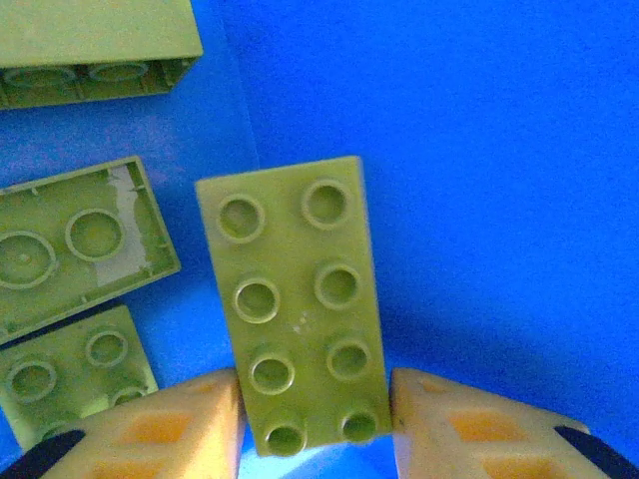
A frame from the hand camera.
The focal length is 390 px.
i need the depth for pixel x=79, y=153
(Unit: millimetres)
Close to 101 mm.

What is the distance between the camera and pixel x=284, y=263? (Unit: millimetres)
It's roughly 80 mm from the lens.

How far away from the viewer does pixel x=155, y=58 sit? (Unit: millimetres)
That's 87 mm.

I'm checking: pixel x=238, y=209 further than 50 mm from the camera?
Yes

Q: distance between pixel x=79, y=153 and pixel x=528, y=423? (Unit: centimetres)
Around 11.6 cm.

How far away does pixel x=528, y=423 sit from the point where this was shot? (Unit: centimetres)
Depth: 6.4 cm.

